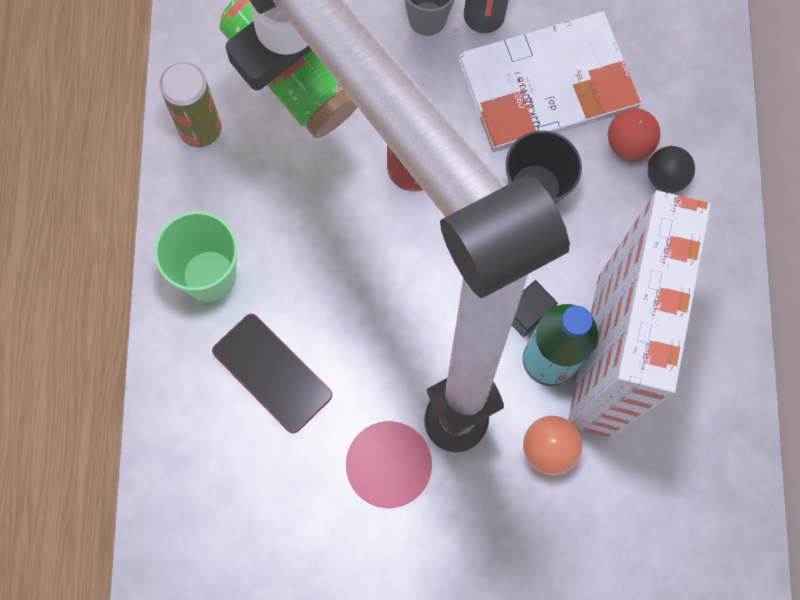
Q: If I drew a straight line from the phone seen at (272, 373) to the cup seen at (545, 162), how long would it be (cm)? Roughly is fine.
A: 42 cm
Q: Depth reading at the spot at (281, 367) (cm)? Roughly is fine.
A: 134 cm
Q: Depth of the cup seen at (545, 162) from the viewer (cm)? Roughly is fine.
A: 140 cm
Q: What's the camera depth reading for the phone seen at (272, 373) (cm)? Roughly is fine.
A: 134 cm
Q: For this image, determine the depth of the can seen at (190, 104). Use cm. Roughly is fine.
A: 129 cm
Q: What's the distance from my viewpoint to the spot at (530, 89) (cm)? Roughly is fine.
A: 143 cm
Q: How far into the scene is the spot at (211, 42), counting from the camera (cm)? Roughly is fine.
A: 145 cm
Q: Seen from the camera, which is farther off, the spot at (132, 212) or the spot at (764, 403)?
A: the spot at (132, 212)
